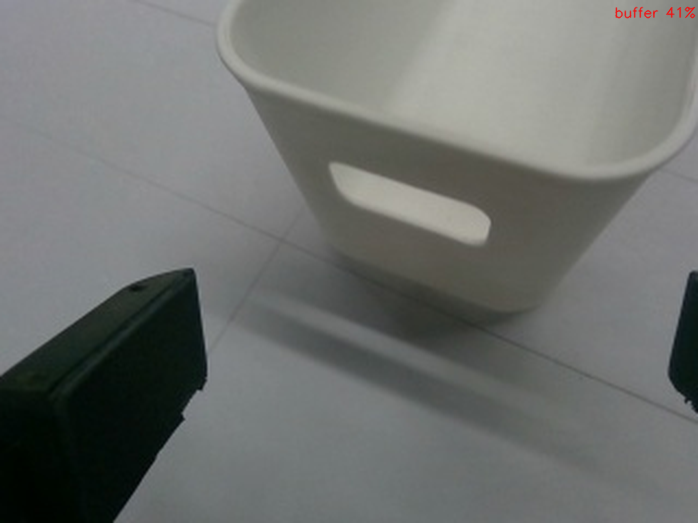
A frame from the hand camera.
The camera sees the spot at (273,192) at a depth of 20cm.
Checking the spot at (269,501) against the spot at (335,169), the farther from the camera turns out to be the spot at (269,501).
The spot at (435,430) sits 15cm from the camera.
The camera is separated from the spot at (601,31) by 21cm.
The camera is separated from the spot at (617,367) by 15cm.
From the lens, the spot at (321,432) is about 16cm away.
